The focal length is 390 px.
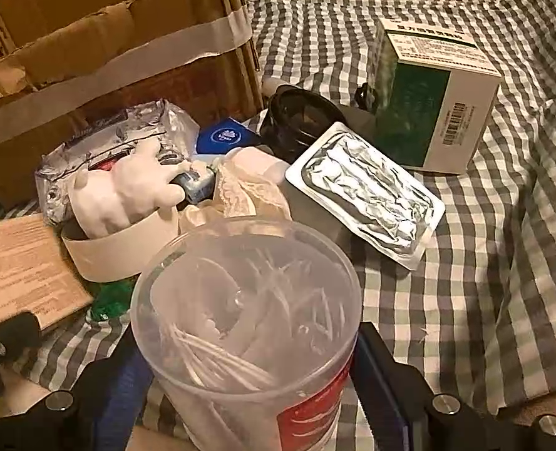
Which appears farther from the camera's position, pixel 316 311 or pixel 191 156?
pixel 191 156

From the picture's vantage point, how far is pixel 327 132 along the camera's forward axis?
0.255m

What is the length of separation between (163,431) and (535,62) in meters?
0.518

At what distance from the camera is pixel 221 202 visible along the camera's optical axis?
0.748ft

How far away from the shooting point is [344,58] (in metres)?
0.362

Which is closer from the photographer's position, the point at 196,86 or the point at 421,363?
the point at 421,363

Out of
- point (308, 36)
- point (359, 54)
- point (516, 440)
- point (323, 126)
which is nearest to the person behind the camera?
point (516, 440)

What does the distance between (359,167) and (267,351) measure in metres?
0.164

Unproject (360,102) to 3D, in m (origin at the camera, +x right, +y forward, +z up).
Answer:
(0.070, 0.307, 0.103)

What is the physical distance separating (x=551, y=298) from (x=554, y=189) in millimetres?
94

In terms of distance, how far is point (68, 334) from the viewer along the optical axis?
223mm

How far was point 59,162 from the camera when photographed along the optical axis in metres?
0.253

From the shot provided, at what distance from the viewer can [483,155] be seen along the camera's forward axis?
0.284 m

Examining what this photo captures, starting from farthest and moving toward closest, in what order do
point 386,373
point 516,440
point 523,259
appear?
point 523,259 > point 386,373 > point 516,440

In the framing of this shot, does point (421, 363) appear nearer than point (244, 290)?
No

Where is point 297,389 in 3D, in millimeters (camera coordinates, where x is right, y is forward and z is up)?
(5, 87, -39)

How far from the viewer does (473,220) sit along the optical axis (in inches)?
9.44

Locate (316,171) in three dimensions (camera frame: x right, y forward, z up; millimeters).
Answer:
(23, 230, 33)

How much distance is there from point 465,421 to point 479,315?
160 mm

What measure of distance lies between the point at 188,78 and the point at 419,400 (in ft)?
0.885

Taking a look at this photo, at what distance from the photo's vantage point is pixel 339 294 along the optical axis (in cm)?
10.3

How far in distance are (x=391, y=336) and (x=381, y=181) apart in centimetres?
9.6

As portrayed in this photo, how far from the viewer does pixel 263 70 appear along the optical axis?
1.216 ft
